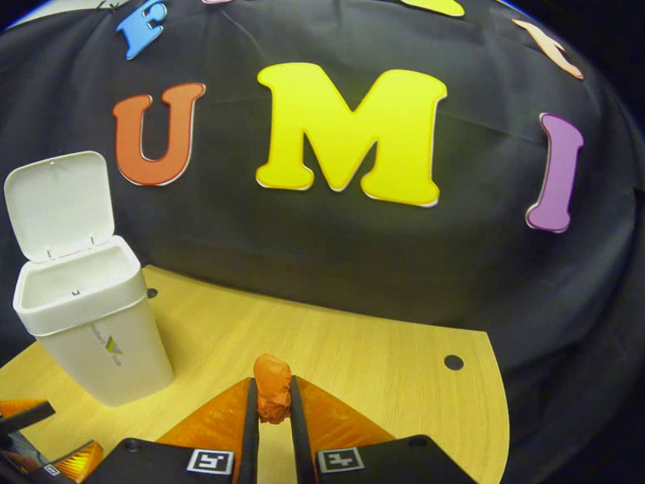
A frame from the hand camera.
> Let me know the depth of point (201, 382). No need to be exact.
Around 15 in.
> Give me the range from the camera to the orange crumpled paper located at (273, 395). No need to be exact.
Around 4 in.
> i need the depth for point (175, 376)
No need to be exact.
Around 15 in.
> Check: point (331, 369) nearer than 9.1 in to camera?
No.
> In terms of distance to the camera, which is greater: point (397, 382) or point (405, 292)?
Point (405, 292).
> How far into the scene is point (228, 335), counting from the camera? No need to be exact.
Around 20 in.
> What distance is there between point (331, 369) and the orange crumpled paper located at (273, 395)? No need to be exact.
Around 16 in.
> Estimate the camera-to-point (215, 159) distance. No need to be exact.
Around 20 in.
